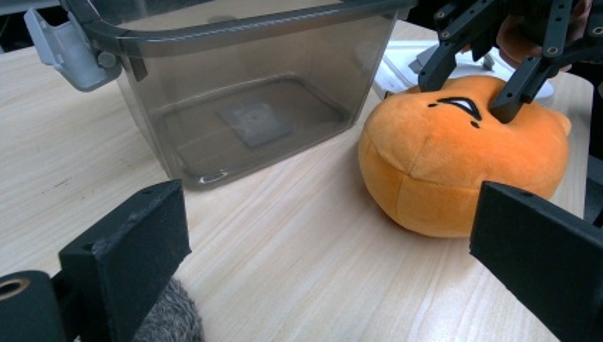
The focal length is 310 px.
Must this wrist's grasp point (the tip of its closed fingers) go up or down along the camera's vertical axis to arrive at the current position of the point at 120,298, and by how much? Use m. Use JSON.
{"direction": "down", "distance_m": 0.018}

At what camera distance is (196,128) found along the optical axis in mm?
201

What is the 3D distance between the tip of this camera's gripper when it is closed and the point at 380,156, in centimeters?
9.5

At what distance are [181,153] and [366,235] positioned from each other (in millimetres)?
144

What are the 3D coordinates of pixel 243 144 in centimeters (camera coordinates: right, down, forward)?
(-4.4, -2.0, 23.4)

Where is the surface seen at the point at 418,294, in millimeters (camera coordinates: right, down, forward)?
(76, 79, 199)

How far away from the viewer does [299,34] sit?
0.193 m

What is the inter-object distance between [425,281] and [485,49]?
0.197 meters

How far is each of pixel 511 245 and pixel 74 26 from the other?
20.7 cm

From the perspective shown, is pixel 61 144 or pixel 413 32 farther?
pixel 413 32

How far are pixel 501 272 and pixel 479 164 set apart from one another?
0.368 ft

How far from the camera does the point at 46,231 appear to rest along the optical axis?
208 millimetres

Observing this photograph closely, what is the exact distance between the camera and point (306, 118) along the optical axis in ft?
0.844

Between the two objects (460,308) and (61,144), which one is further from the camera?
(61,144)

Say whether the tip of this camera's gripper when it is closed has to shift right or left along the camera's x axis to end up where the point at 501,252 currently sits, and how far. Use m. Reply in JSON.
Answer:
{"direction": "right", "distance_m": 0.039}

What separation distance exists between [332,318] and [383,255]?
0.058 metres

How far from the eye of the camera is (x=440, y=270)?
21.2cm

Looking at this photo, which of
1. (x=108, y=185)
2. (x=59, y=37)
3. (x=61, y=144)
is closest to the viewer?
(x=59, y=37)

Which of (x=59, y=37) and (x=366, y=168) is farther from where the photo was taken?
(x=366, y=168)

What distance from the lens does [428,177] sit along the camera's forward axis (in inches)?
7.08

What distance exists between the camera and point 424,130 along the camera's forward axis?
183 mm

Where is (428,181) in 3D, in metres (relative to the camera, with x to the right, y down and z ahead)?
(0.074, 0.006, 0.180)

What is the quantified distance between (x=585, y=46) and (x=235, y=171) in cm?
24.0

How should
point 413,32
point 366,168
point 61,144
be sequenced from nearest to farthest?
point 366,168 → point 61,144 → point 413,32

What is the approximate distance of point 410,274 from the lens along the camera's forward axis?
208 mm

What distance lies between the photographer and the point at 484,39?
0.814 feet

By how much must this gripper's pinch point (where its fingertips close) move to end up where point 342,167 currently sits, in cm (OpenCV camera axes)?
(2.7, -1.1, 16.3)
